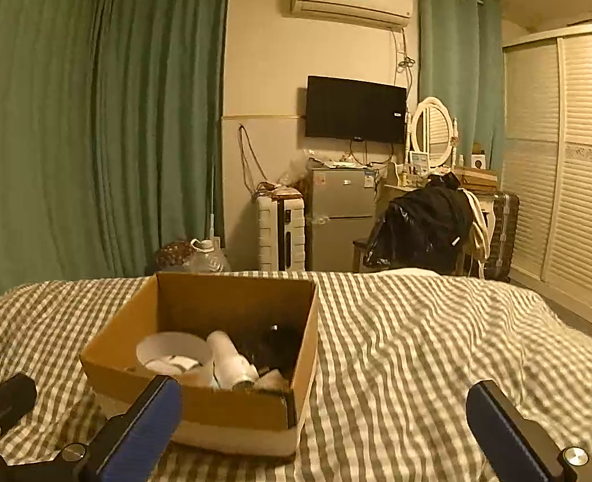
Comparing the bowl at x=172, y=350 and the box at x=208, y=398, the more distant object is the bowl.
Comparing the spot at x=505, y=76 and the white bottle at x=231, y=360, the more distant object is the spot at x=505, y=76.
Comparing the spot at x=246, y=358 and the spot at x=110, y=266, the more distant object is the spot at x=110, y=266.
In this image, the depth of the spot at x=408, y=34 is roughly 7.5 feet.
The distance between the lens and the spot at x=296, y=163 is 7.7 feet.
